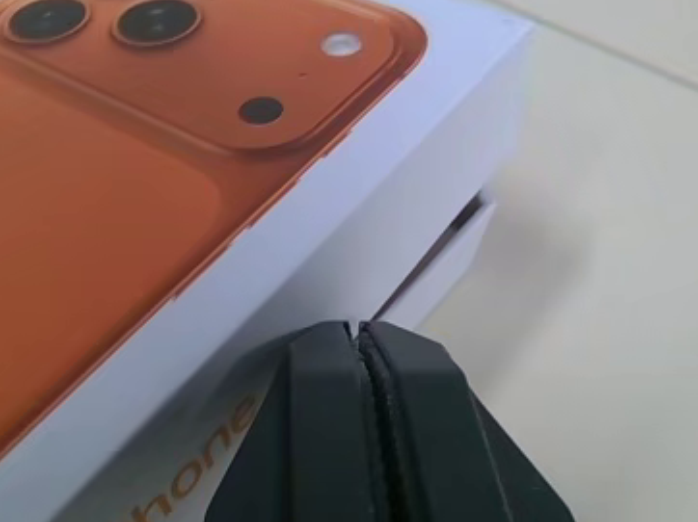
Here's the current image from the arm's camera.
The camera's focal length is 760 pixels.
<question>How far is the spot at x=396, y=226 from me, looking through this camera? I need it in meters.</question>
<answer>Its depth is about 0.109 m.</answer>
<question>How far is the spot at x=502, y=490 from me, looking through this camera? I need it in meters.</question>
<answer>Its depth is about 0.065 m.</answer>
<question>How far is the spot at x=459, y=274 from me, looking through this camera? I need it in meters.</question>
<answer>Its depth is about 0.158 m.</answer>
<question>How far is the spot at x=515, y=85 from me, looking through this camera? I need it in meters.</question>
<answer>Its depth is about 0.127 m.</answer>
